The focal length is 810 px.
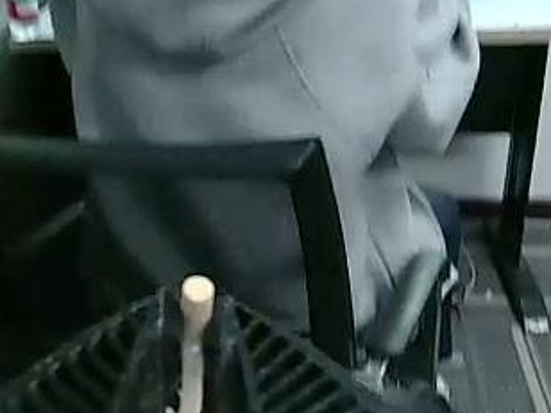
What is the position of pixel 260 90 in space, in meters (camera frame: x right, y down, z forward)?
(-0.016, -0.119, 0.828)

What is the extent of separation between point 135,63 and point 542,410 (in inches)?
47.97

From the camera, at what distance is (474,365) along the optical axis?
5.945 ft

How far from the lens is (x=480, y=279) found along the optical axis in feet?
6.89

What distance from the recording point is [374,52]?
846mm

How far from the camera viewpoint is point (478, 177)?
2275 mm

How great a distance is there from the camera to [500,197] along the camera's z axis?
7.541ft

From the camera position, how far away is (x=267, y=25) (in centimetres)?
80.4

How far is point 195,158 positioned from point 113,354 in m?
0.55

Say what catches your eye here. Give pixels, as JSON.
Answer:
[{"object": "chopstick", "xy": [186, 374]}]

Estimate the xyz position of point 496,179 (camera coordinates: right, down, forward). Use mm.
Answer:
(596, -74, 2270)

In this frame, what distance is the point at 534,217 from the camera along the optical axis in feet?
7.82

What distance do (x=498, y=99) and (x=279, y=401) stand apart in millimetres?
1950

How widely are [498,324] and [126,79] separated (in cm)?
133.8

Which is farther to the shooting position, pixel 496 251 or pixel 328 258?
pixel 496 251

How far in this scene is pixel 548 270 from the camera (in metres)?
2.14
